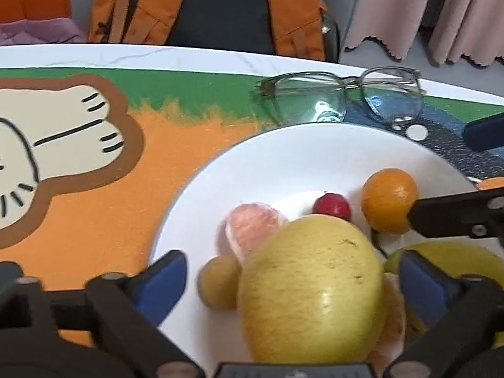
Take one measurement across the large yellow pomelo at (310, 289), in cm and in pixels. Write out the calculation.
True size ~ 5.2 cm
Edge pixels: (237, 289), (385, 289)
Apparent size = 385 - 237 = 148 px
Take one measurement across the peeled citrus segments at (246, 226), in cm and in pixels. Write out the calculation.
True size ~ 3.2 cm
Edge pixels: (228, 245), (269, 205)
Apparent size = sqrt((269 - 228)**2 + (245 - 205)**2) = 57 px
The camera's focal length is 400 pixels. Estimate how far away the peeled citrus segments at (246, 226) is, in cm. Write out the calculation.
Depth = focal length * true size / apparent size = 400 * 3.2 / 57 = 22.5 cm
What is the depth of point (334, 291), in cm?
12.1
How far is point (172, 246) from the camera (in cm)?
19.3
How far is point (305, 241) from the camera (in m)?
0.135
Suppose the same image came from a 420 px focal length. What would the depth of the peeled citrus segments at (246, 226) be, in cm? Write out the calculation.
Depth = focal length * true size / apparent size = 420 * 3.2 / 57 = 23.6 cm
